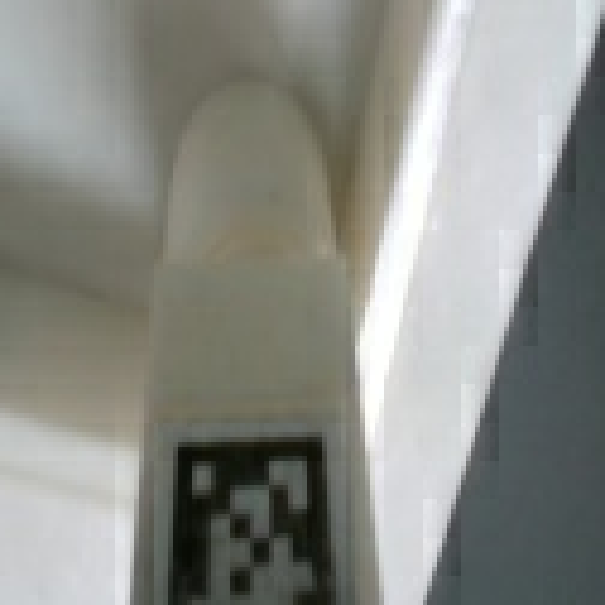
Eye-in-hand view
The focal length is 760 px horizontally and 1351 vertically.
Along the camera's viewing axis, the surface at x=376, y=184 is 13.5 centimetres out.
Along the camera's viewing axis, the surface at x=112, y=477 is 14.2 centimetres out.
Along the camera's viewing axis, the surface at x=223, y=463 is 9.9 centimetres out.
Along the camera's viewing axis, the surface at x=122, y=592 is 15.2 centimetres out.
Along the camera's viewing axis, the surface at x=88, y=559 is 14.8 centimetres out.
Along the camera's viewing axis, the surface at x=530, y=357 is 17.7 centimetres out.
